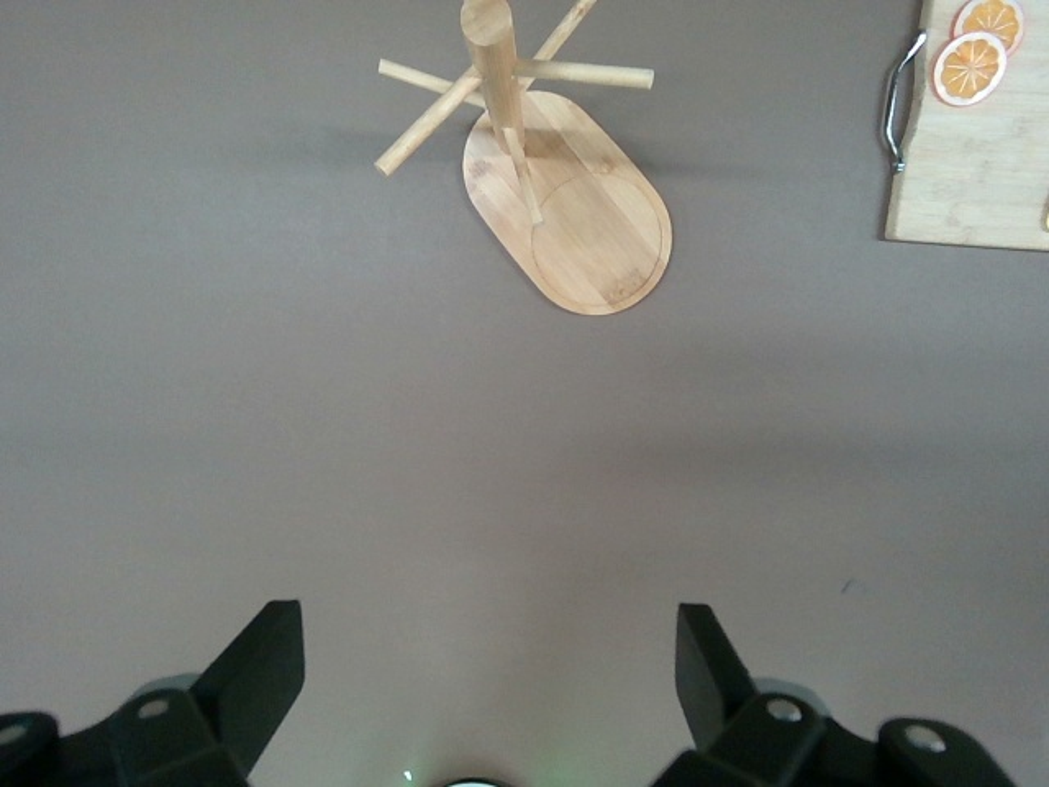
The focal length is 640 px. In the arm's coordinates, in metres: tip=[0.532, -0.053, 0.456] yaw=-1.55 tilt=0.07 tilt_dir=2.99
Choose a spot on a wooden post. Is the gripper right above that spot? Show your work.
Wooden post: pixel (500, 58)
Going straight down, the gripper lands at: (525, 390)
Offset right in the picture ≈ -0.004 m
Offset up in the picture ≈ 0.208 m
Picture right, in the arm's axes = (cos(yaw), sin(yaw)) = (cos(-1.55), sin(-1.55)) = (0.021, -1.000)
Picture up, in the arm's axes = (-sin(yaw), cos(yaw)) = (1.000, 0.021)
Move = offset right · picture right + offset up · picture up = -0.004 · (0.021, -1.000) + 0.208 · (1.000, 0.021) = (0.208, 0.008) m
Target = tip + move = (0.532, -0.053) + (0.208, 0.008) = (0.740, -0.045) m
Length of the move = √(0.208² + 0.008²) = 0.208 m
Lined up (within 0.02 m)? 0.208 ≥ 0.02, so no
